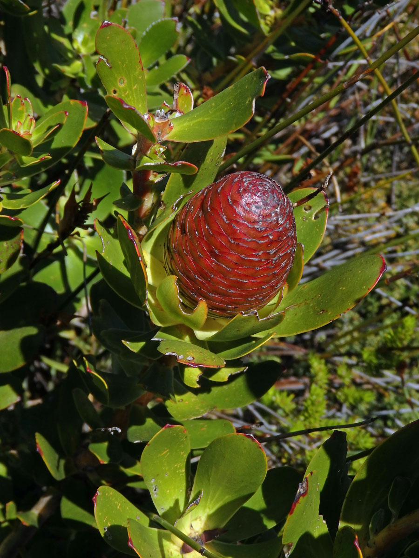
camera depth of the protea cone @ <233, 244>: 21.9 cm
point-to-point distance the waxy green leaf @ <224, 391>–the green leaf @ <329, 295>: 6.2 cm
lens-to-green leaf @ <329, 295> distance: 23.8 cm
